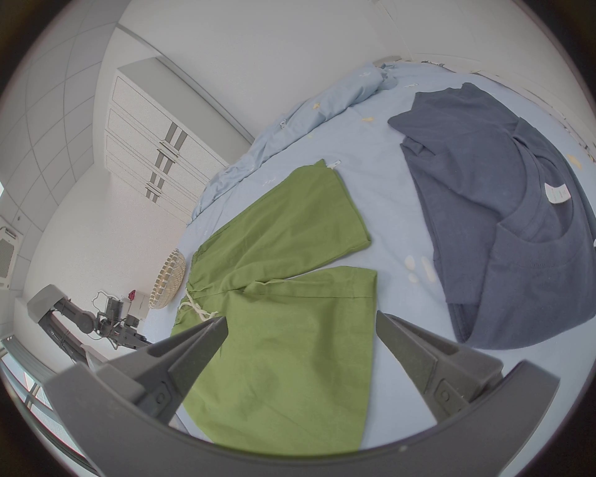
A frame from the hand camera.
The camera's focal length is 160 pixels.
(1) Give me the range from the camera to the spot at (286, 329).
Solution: 16.5 cm
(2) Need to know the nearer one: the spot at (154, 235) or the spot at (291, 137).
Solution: The spot at (291, 137)
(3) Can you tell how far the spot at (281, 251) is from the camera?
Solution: 24.4 cm
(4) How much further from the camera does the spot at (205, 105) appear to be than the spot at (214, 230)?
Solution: 59.4 cm
